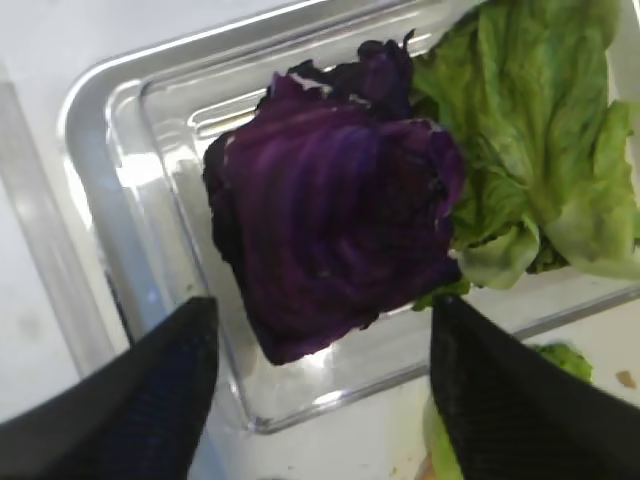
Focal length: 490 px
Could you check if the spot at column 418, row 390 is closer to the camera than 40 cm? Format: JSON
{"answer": true}
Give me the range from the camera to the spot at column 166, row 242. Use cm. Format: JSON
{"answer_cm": 22.4}
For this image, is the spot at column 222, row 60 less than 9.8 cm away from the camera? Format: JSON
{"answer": false}
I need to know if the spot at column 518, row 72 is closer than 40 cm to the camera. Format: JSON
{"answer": true}
